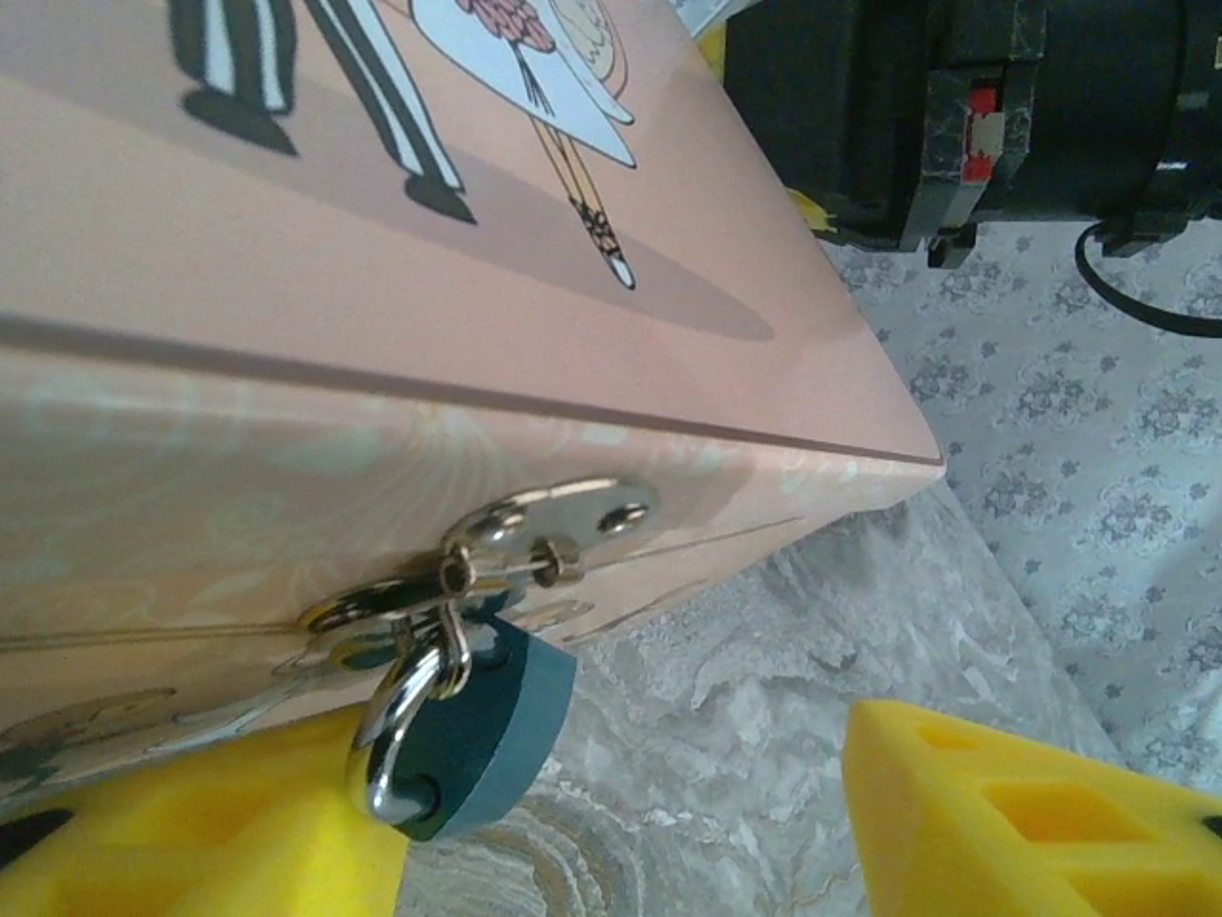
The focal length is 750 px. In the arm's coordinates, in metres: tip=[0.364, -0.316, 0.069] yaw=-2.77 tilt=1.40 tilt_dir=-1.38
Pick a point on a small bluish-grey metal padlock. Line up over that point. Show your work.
Small bluish-grey metal padlock: at (493, 734)
Spot straight below the gripper: (397, 857)
Error right in the image ≈ -0.025 m (as if seen from straight overhead; perspective puts the point's pixel right of the landing spot)
Error up in the image ≈ -0.013 m (as if seen from straight overhead; perspective puts the point's pixel above the landing spot)
Image right, in the arm's axes = (cos(yaw), sin(yaw)) = (cos(-2.77), sin(-2.77)) = (-0.932, -0.363)
Image up, in the arm's axes = (-sin(yaw), cos(yaw)) = (0.363, -0.932)
Move = error right × image right + error up × image up = -0.025 × (-0.932, -0.363) + (-0.013) × (0.363, -0.932) = (0.019, 0.021) m
Target = tip + move = (0.364, -0.316) + (0.019, 0.021) = (0.383, -0.295) m
Distance to move = √(0.019² + 0.021²) = 0.028 m
Lined up to begin with (within 0.02 m)? 0.028 ≥ 0.02, so no
